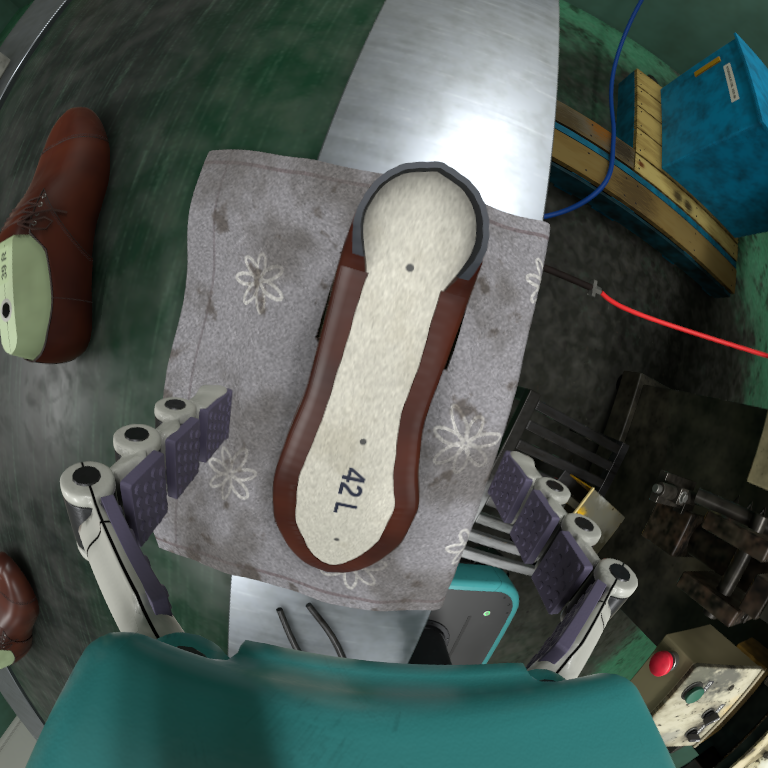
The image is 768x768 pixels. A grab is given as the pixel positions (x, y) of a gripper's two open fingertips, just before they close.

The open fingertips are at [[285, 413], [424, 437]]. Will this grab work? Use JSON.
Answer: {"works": true}

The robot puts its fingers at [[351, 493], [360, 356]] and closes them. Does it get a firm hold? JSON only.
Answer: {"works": false, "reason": "too_narrow"}

